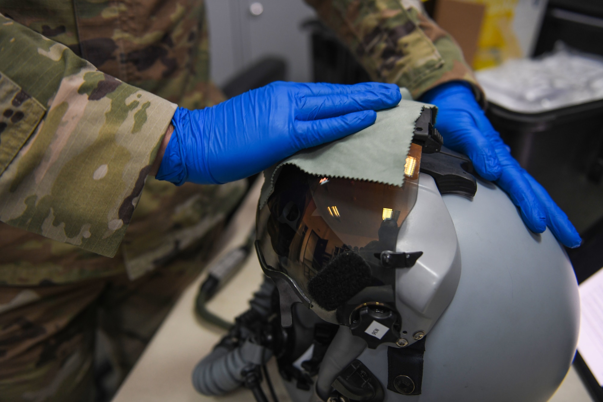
Give me the depth of the green microfiber cloth at (x=360, y=150). In centimetres, please. Use a full sentence. Answer: The estimated depth of the green microfiber cloth at (x=360, y=150) from the camera is 34 cm.
How far does the black chin strap at (x=405, y=368) lie from the point of view of this shot (centimetres)? Use a full sentence. Answer: Looking through the camera, the black chin strap at (x=405, y=368) is about 34 cm away.
Let me know whether the gray hose at (x=226, y=367) is farther from the camera than 100 cm. Write 1 for yes and 0 for no. Answer: 0
Work out how far the blue nitrile glove at (x=266, y=128) is from the camera's viewpoint. In centimetres, please. Use a full sentence. Answer: The range from the camera to the blue nitrile glove at (x=266, y=128) is 37 cm.
